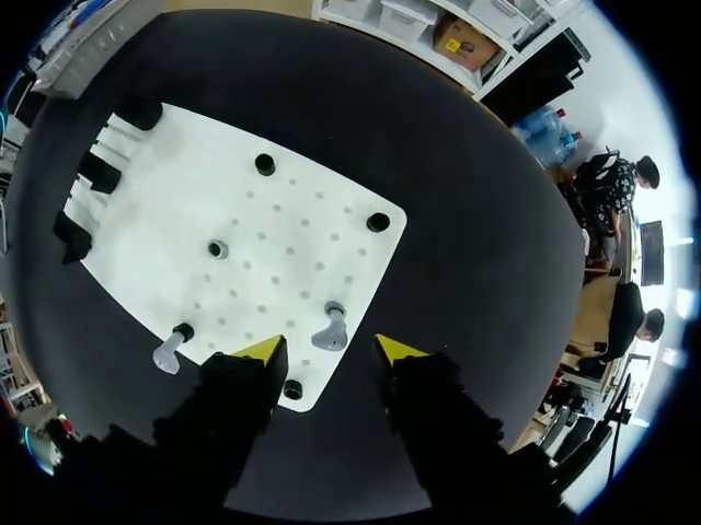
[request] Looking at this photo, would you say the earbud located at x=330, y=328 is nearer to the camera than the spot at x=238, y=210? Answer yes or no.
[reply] Yes.
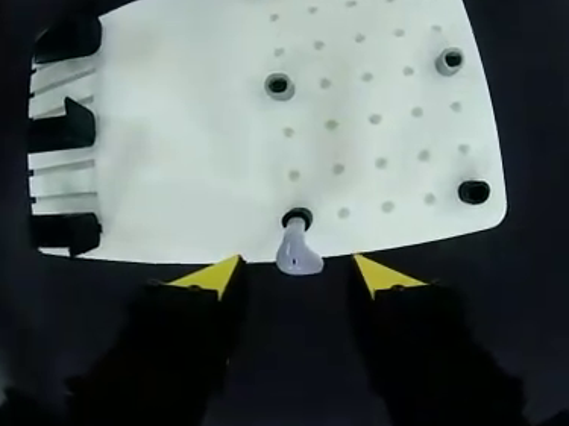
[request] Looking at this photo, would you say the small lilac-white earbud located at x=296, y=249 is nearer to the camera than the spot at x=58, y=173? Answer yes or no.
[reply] Yes.
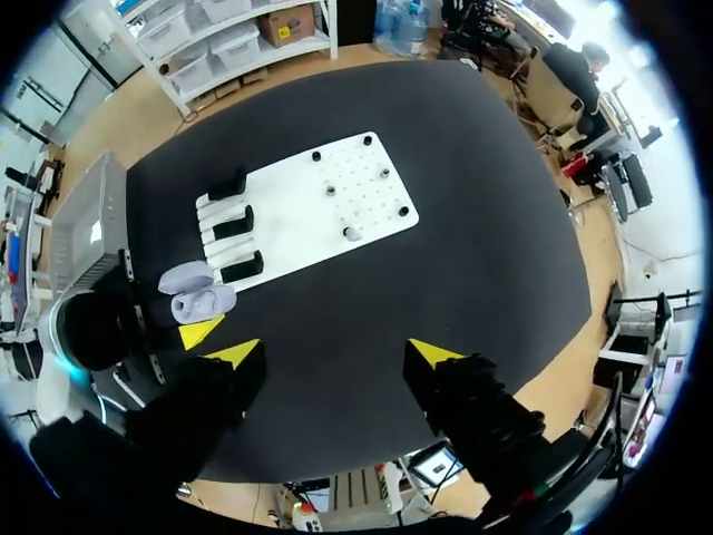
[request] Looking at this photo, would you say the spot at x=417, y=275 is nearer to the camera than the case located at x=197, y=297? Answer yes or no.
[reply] No.
